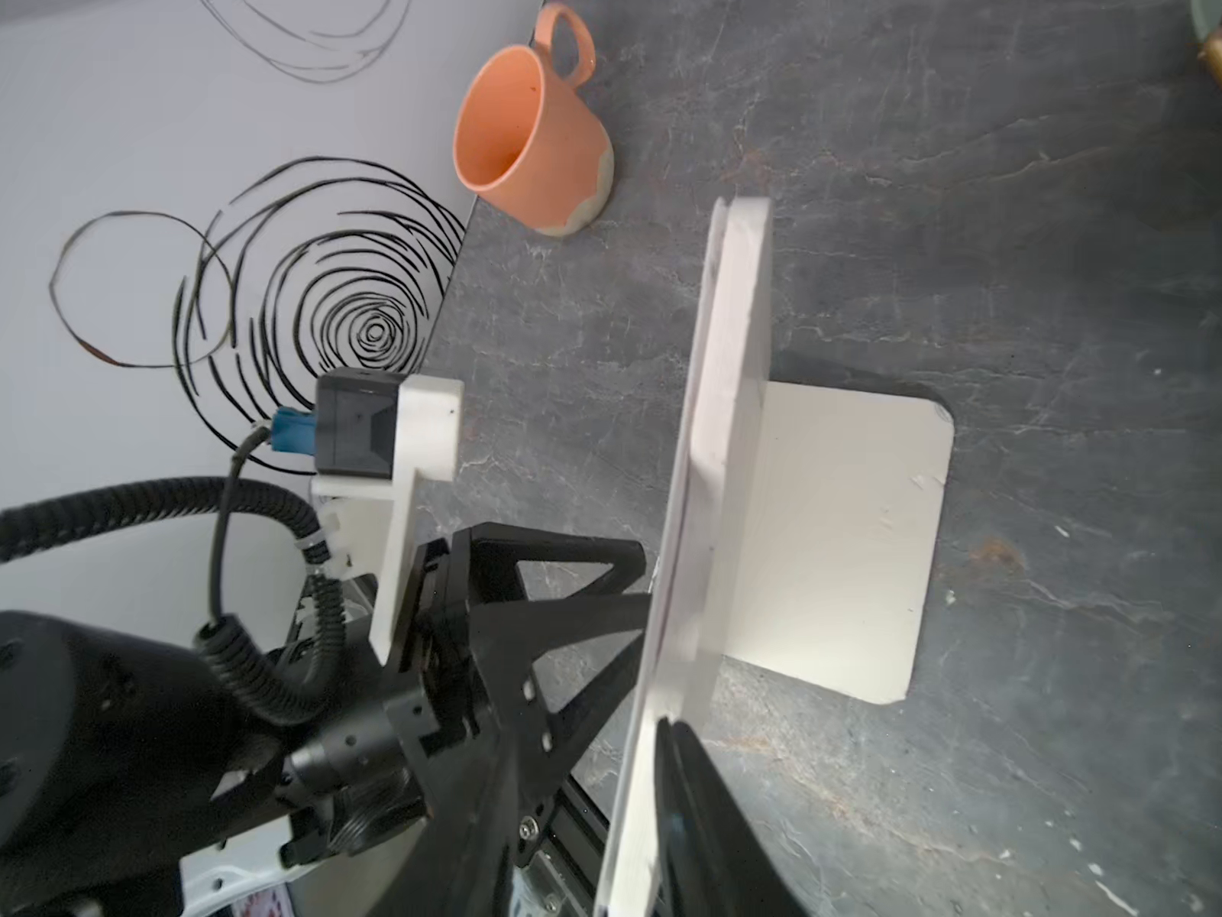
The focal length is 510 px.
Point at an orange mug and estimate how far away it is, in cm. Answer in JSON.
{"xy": [530, 147], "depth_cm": 32.6}
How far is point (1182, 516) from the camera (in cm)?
20.9
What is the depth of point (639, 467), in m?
0.36
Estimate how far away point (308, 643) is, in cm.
18.5
